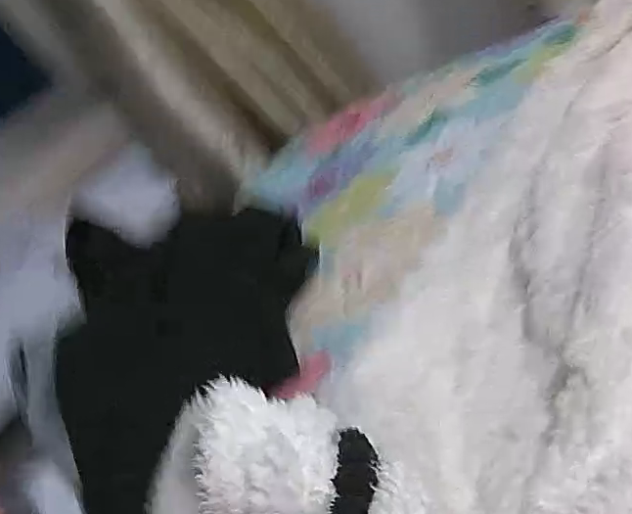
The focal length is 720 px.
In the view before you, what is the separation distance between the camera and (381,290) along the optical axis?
473mm

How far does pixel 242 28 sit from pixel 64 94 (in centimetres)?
36.6

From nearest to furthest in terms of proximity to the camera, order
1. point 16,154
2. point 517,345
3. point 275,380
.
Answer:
point 517,345
point 275,380
point 16,154

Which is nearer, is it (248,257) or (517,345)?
(517,345)

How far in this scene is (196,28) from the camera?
1.31 m

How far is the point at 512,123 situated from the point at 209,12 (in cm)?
95.2

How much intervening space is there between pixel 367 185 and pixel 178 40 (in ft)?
2.53

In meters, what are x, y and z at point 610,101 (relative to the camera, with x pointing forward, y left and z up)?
(0.468, -0.195, 0.115)

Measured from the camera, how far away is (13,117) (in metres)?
1.34

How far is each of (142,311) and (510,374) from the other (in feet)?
1.01

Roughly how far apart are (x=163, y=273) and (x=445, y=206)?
8.38 inches

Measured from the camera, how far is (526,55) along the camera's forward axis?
27.61 inches

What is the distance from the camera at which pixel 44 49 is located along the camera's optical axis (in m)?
1.33

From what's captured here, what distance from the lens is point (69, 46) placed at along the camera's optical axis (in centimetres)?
127.5

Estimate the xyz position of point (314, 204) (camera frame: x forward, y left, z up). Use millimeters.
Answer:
(734, 2, 53)

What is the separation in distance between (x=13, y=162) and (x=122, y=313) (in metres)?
0.90

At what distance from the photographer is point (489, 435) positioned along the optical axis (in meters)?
0.29

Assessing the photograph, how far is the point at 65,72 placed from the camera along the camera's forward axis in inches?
53.17

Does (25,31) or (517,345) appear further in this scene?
(25,31)

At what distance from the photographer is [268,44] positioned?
141.0 centimetres

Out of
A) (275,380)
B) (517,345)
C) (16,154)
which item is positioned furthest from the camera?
(16,154)

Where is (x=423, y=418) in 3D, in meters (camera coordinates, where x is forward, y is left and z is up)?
(0.319, -0.048, -0.071)
